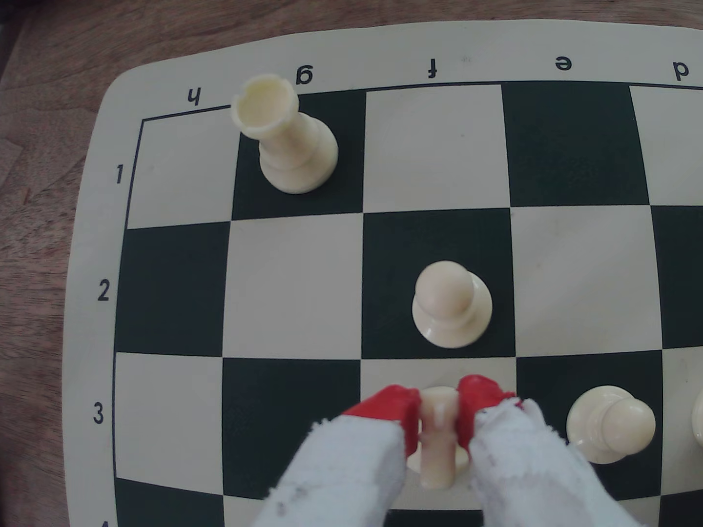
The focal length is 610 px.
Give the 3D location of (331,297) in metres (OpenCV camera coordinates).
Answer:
(-0.005, 0.008, 0.150)

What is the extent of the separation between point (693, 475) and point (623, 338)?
0.134 ft

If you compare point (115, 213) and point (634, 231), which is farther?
point (115, 213)

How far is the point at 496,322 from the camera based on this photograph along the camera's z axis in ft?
0.457

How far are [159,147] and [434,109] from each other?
8.4 cm

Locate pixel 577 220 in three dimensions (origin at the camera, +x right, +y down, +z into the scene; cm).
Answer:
(5.5, -1.1, 14.0)

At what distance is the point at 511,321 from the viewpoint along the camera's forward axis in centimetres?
13.9

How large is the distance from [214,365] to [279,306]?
24 millimetres

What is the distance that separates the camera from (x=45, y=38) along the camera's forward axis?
209 mm

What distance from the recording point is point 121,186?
0.174 meters

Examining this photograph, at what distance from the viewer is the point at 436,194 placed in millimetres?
150

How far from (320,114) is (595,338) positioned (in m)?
0.094

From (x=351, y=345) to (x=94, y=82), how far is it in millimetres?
137

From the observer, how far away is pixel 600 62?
14.9 cm

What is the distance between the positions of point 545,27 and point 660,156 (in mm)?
50

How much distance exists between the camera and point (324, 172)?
15.5 centimetres

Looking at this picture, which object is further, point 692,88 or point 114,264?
point 114,264

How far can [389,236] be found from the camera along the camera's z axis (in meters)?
0.150

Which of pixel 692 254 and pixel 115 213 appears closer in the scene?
pixel 692 254

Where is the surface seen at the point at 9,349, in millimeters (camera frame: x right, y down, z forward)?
(-122, 29, 174)

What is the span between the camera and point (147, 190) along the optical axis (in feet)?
0.561
